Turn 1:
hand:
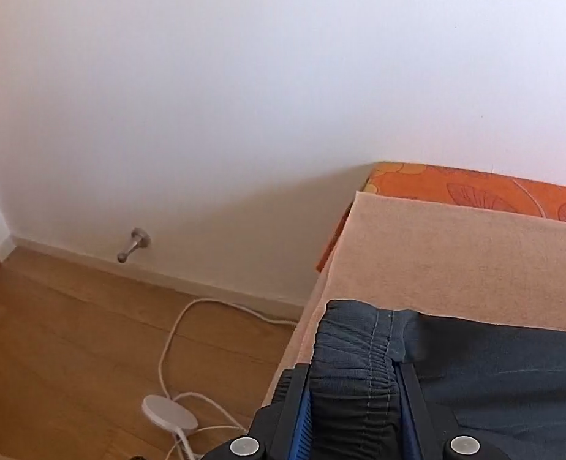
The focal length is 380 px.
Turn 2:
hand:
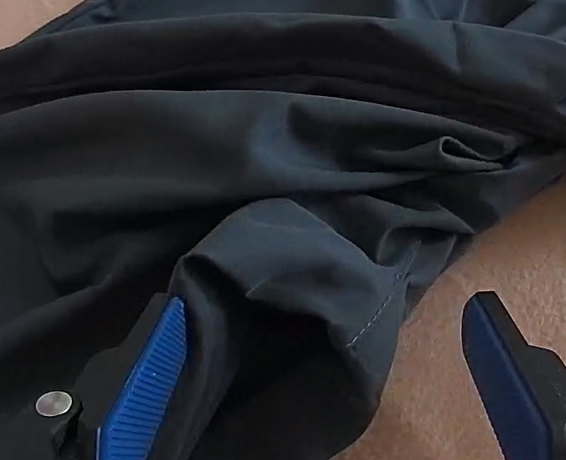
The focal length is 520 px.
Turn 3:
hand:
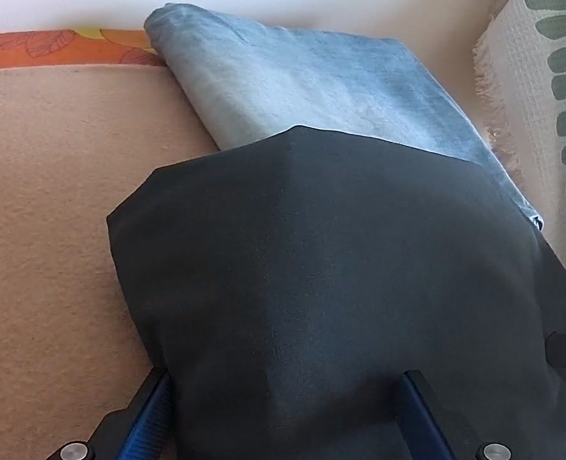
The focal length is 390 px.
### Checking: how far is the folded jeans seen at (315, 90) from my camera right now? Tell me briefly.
10.1in or so.

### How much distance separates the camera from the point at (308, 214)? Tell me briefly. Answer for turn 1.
It's roughly 21.7in from the lens.

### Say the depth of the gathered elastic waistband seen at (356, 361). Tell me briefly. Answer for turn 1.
Somewhere near 4.5in.

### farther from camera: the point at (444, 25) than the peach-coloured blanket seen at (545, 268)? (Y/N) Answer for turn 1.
Y

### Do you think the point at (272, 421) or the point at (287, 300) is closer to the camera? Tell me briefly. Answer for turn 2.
Looks like the point at (287, 300).

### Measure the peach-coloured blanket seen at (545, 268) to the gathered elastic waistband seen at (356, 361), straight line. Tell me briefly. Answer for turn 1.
Approximately 9.4in.

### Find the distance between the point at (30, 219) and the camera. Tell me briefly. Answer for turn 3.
Roughly 5.3in.

